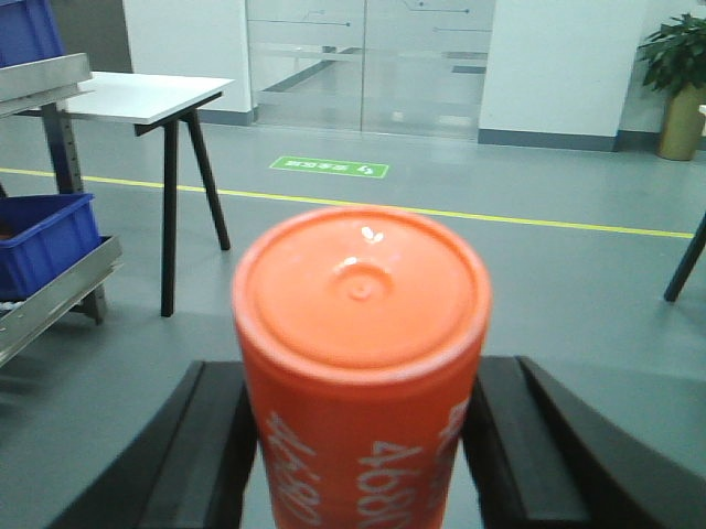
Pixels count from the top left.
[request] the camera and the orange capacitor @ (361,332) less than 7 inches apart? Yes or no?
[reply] Yes
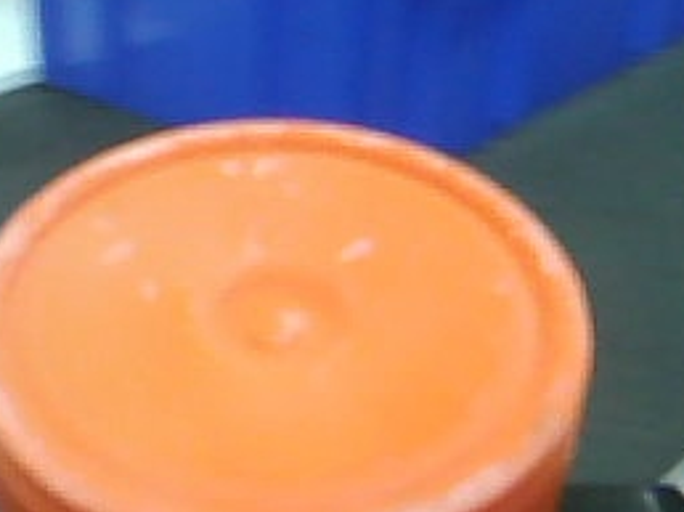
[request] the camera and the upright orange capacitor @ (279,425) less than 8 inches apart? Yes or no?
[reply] Yes
